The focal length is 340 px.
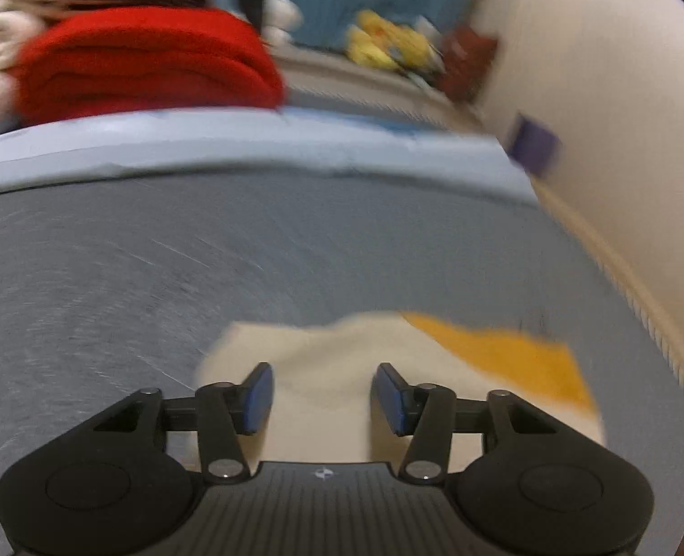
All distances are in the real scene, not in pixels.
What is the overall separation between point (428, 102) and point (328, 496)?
4.505 ft

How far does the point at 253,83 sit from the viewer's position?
52.5cm

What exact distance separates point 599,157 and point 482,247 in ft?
3.392

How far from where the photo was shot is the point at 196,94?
1.644 ft

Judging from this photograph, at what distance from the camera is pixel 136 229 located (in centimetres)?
29.8

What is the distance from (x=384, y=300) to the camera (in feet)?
1.049

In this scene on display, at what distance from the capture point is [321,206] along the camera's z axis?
0.428 m

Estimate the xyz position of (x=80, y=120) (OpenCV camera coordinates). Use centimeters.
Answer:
(-42.4, -26.6, 37.8)

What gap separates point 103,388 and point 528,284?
1.684 feet

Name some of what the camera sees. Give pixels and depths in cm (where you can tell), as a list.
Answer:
- folded red blanket (146, 63): 41.5 cm
- beige wall (607, 100)

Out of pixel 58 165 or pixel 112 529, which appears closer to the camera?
pixel 112 529

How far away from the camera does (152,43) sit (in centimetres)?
39.2

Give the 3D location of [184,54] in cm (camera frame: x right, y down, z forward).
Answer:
(-26.3, -38.7, 43.2)

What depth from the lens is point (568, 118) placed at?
1.063m

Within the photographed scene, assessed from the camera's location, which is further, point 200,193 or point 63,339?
point 200,193

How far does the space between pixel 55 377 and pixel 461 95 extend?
147.2 cm

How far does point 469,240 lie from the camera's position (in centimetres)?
48.1

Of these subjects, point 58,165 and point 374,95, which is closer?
point 58,165
